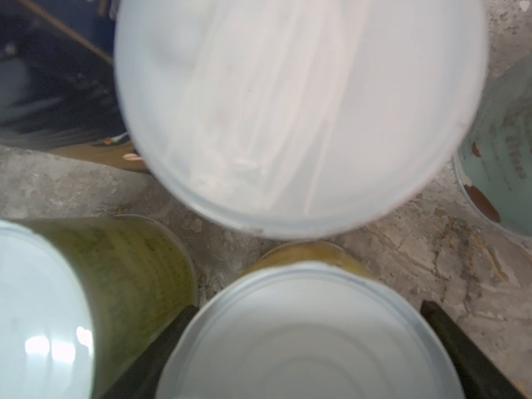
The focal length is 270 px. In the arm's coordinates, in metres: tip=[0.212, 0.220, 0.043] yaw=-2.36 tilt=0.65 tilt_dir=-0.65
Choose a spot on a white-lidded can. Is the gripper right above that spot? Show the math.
White-lidded can: at (302, 38)
Spot straight below the gripper: (300, 319)
Offset right in the image ≈ 0.007 m
Offset up in the image ≈ 0.064 m
Image right, in the arm's axes = (cos(yaw), sin(yaw)) = (cos(-2.36), sin(-2.36)) = (-0.710, -0.704)
Image up, in the arm's axes = (-sin(yaw), cos(yaw)) = (0.704, -0.710)
Move = offset right × image right + offset up × image up = 0.007 × (-0.710, -0.704) + 0.064 × (0.704, -0.710) = (0.040, -0.050) m
Goal = tip + move = (0.212, 0.220) + (0.040, -0.050) = (0.252, 0.170) m
Length of the move = √(0.040² + (-0.050)²) = 0.064 m
Lined up (within 0.02 m)? 0.064 ≥ 0.02, so no
